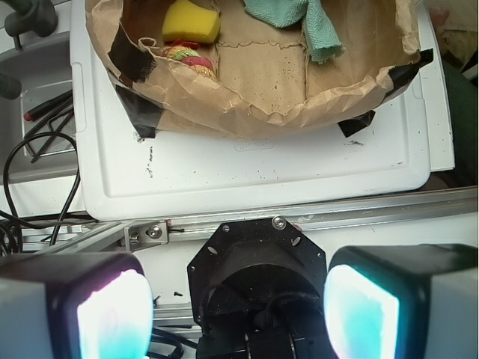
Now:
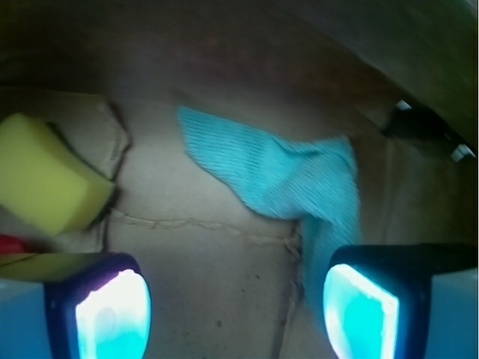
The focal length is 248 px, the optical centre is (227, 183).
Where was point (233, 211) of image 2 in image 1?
[271, 34]
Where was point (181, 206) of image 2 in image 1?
[247, 36]
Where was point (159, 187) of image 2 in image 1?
[236, 29]
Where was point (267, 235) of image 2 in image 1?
[290, 43]
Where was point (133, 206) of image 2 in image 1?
[226, 39]
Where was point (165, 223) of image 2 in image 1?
[242, 44]
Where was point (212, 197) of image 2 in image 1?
[260, 30]
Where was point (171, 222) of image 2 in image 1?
[244, 43]
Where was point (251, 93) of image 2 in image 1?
out of view
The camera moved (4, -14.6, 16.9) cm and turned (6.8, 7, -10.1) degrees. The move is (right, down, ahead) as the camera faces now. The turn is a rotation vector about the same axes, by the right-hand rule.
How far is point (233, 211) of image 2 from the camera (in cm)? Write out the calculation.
In image 1: (271, 34)
Lens distortion: small
With the camera's turn undone = (271, 34) rotated by (-6.8, -7, 10.1) degrees = (260, 80)
Parallax in y = 80 - 211 = -131 px
Pixels from centre = 80 - 183 = -103 px
Depth = (focal length · move down - pixels from centre · move ahead) / parallax = (248 · (-14.6) - (-103) · 16.9) / (-131) = (-3620.8 - (-1740.7)) / (-131) = -1880.1 / (-131) = 14.4 cm
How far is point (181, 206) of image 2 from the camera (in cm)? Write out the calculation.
In image 1: (247, 36)
Lens distortion: small
With the camera's turn undone = (247, 36) rotated by (-6.8, -7, 10.1) degrees = (238, 77)
Parallax in y = 77 - 206 = -129 px
Pixels from centre = 77 - 183 = -106 px
Depth = (focal length · move down - pixels from centre · move ahead) / parallax = (248 · (-14.6) - (-106) · 16.9) / (-129) = (-3620.8 - (-1791.4)) / (-129) = -1829.4 / (-129) = 14.2 cm
